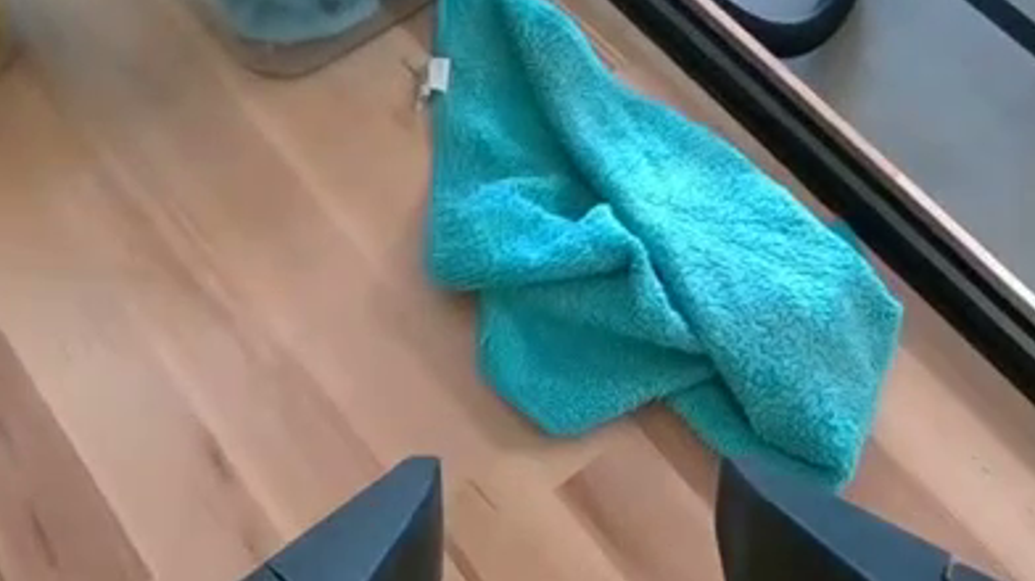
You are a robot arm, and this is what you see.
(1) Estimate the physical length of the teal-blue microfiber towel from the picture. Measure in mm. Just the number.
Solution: 229
